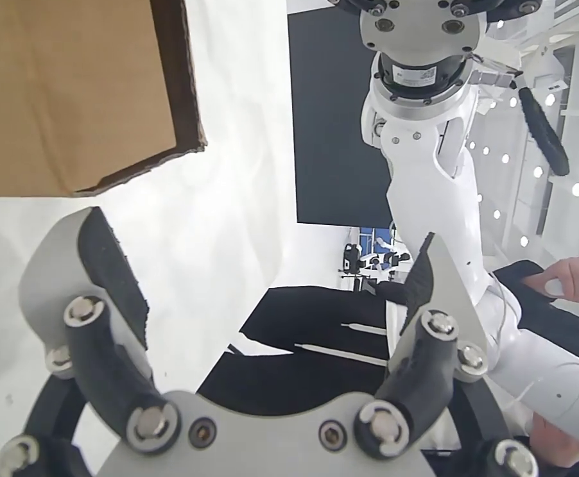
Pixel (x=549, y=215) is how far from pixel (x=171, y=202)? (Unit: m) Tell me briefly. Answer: approx 7.500 m
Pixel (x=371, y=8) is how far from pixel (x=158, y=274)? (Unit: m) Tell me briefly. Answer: approx 0.230 m
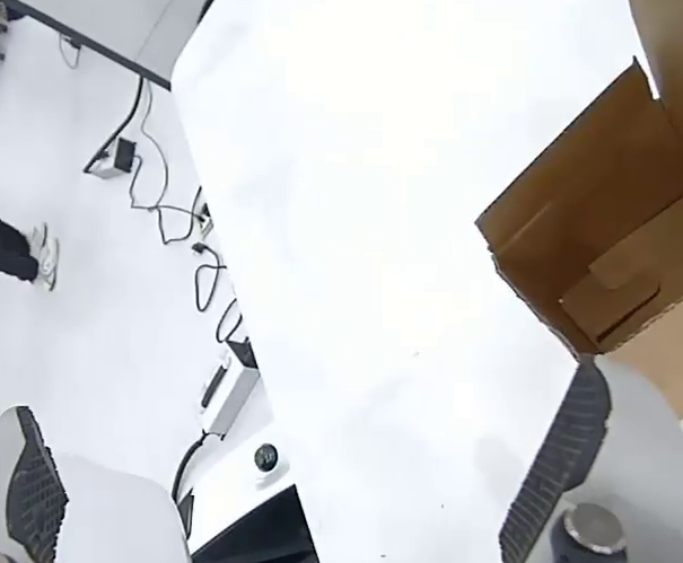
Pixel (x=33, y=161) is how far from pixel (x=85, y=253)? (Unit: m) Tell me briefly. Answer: approx 1.009 m
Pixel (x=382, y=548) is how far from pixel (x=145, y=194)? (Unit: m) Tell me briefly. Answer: approx 2.013 m
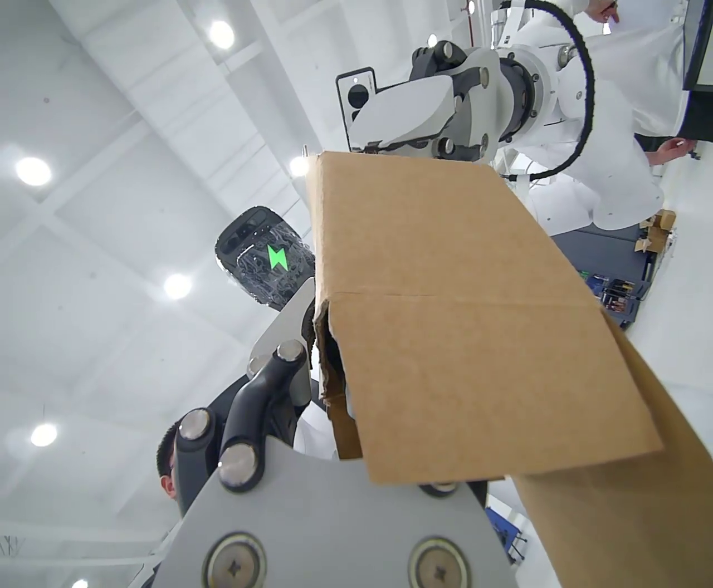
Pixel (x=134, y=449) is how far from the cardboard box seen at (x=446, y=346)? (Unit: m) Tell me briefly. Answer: approx 6.013 m
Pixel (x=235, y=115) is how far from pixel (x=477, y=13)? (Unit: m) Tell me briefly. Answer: approx 5.104 m
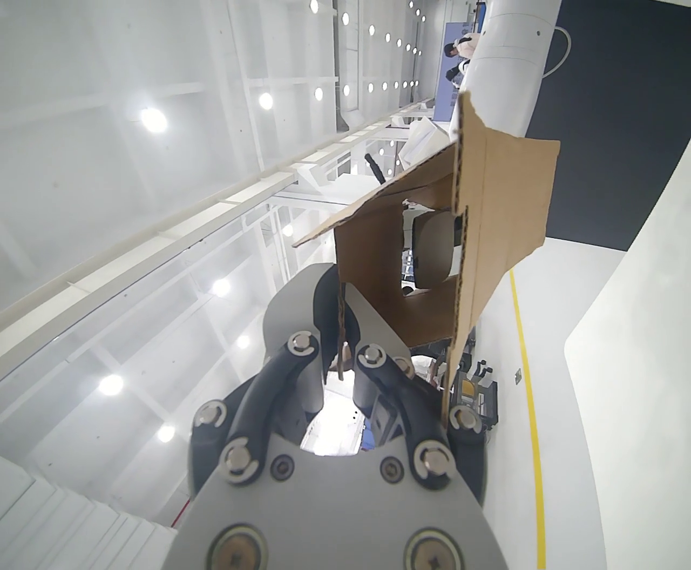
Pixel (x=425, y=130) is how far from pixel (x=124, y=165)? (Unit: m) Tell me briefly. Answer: approx 5.952 m
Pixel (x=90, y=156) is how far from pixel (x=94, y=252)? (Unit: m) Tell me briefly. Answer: approx 1.746 m
